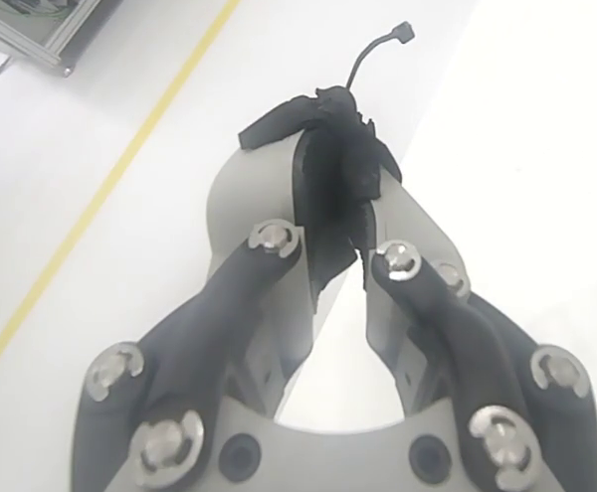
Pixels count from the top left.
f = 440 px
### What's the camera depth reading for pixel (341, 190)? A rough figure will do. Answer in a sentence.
Pixel (341, 190) has a depth from the camera of 12cm.

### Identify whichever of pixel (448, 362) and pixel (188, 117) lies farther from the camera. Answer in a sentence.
Of pixel (448, 362) and pixel (188, 117), the one sitting further away is pixel (188, 117).

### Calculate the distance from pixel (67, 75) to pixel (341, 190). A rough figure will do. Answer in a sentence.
The vector from pixel (67, 75) to pixel (341, 190) has a length of 319cm.

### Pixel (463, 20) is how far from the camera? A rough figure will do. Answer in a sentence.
From where the picture was taken, pixel (463, 20) is about 120cm away.

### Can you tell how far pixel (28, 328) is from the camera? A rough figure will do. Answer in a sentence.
The depth of pixel (28, 328) is 200cm.

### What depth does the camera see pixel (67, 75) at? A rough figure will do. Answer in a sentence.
As far as I can tell, pixel (67, 75) is 274cm from the camera.

